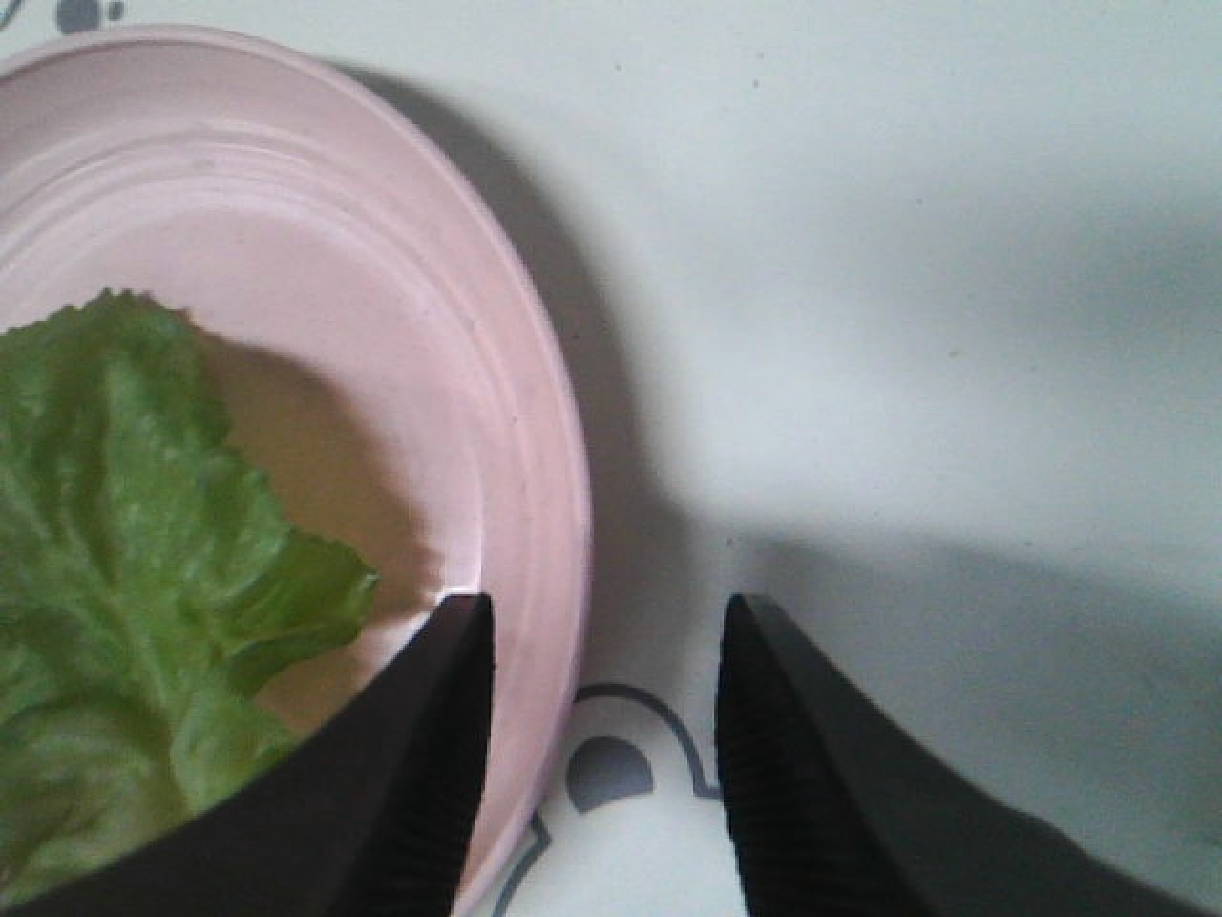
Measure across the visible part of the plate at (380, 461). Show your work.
Physical size ≈ 16.5 cm
Edges: (81, 37), (562, 719)
Size in the image = √((562 − 81)² + (719 − 37)²) = 835 px
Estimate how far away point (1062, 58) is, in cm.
16.6
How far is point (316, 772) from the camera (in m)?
0.08
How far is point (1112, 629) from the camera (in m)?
0.16
